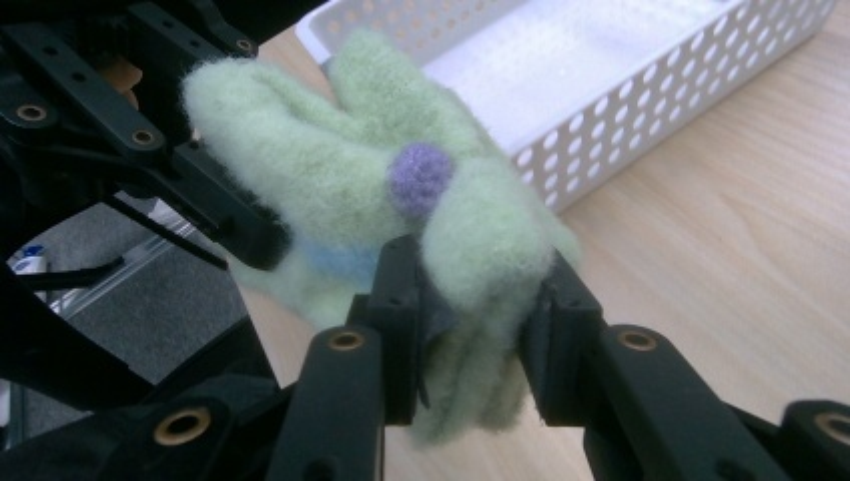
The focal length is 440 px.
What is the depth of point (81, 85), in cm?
10.6
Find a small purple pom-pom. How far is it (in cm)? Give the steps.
Pixel: (419, 177)
Endpoints: (399, 207), (435, 146)
Span in the image = √((435 - 399)² + (207 - 146)²) = 71 px
True span ≈ 1.5 cm
Depth = focal length × true span / span in the image = 440 × 1.5 / 71 = 9.3 cm
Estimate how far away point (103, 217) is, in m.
1.40
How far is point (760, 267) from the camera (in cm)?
21.0
